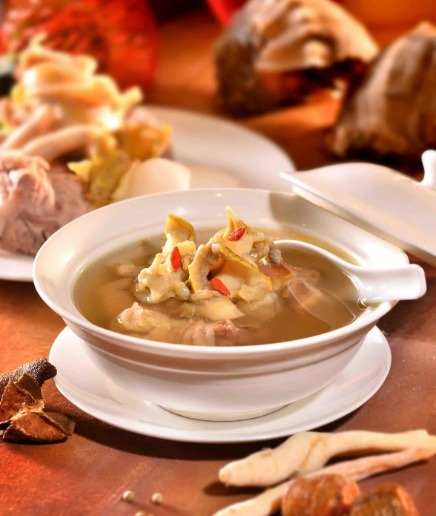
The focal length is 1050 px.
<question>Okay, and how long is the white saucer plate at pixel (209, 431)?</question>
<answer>About 15.4cm.</answer>
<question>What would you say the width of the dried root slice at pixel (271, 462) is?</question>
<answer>About 1.6cm.</answer>
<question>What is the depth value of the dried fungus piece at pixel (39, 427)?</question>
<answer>About 50.8cm.</answer>
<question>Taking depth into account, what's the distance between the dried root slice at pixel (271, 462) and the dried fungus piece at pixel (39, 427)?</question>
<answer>About 11.7cm.</answer>
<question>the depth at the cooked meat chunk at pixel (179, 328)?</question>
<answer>About 51.2cm.</answer>
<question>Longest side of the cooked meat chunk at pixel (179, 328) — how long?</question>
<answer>About 6.0cm.</answer>
